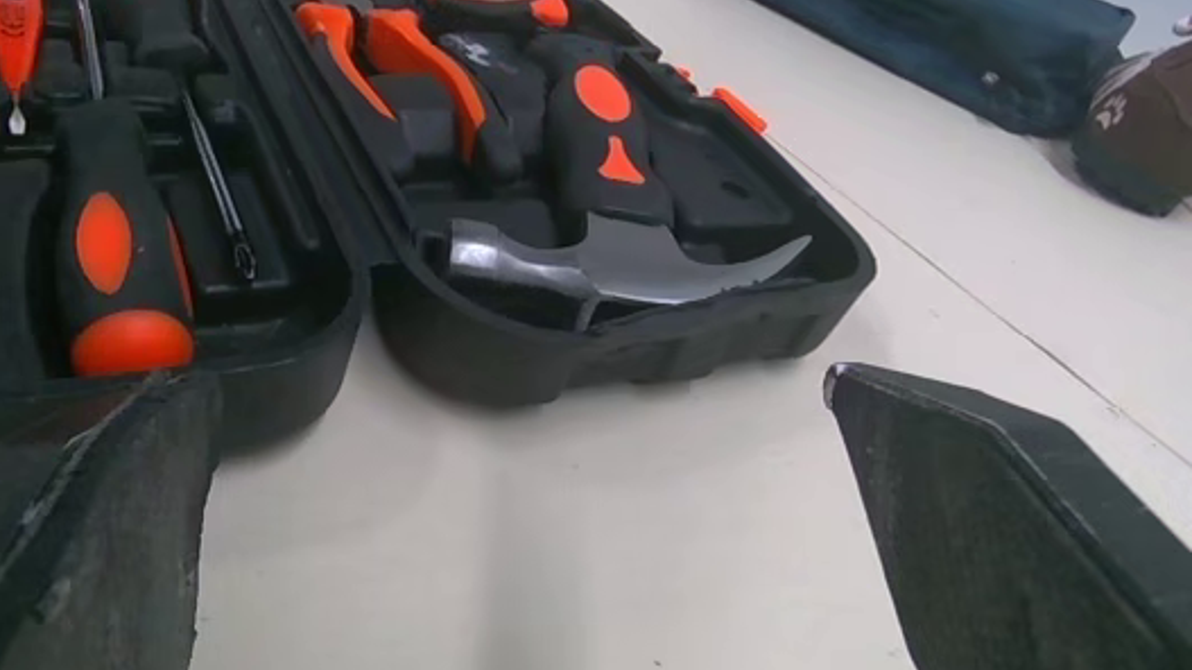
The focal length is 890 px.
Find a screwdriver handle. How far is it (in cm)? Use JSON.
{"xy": [123, 293], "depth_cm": 17.2}
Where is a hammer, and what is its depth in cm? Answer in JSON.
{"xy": [632, 259], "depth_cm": 22.3}
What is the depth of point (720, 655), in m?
0.163
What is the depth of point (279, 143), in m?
0.236
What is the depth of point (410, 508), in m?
0.174
